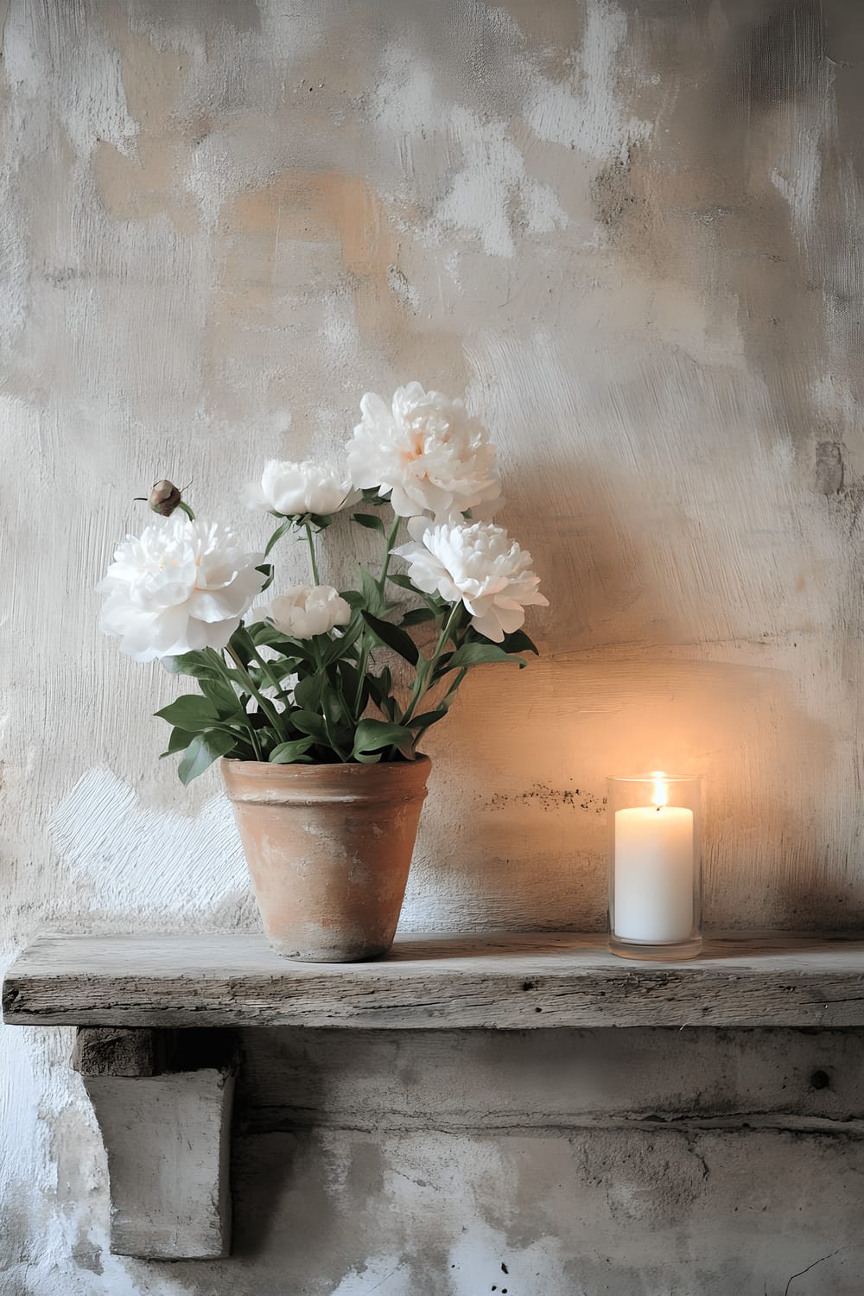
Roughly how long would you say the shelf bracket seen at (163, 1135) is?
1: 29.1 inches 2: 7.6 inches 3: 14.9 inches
2
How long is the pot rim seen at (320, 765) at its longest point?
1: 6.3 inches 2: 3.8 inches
1
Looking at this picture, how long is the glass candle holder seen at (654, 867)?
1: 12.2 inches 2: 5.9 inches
2
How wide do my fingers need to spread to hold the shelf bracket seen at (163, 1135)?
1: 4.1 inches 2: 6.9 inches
1
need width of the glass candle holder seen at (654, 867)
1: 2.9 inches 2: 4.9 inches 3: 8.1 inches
1
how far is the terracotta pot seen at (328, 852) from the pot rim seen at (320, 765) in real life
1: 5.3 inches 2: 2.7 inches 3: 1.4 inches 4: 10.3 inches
2
